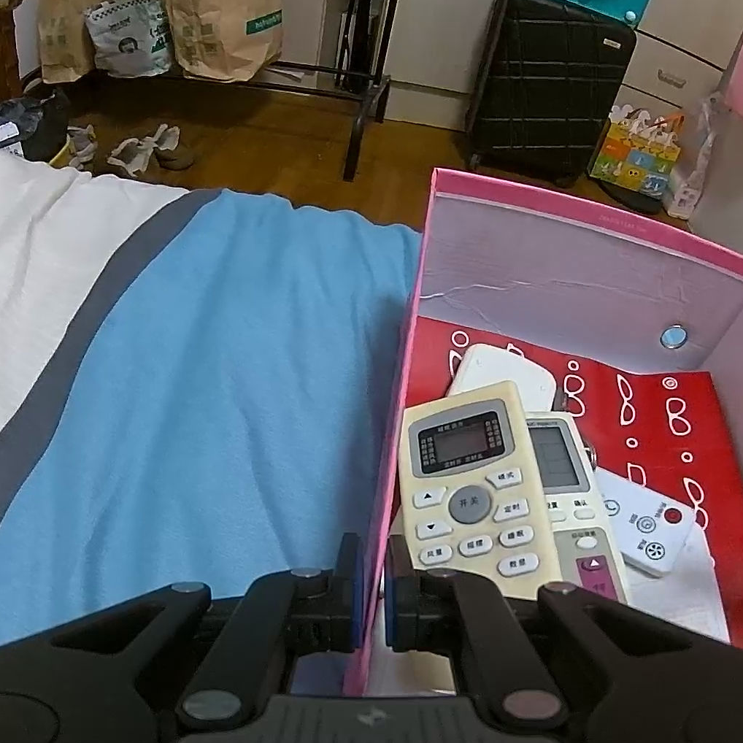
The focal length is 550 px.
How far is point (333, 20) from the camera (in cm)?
128.0
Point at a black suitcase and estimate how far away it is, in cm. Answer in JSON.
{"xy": [553, 63], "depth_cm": 106.9}
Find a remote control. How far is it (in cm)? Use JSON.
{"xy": [468, 474], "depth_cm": 20.4}
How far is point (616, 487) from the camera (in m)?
0.240
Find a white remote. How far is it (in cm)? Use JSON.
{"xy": [651, 524], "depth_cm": 22.2}
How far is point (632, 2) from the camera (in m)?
0.906
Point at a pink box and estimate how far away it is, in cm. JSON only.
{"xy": [545, 267], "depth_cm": 28.0}
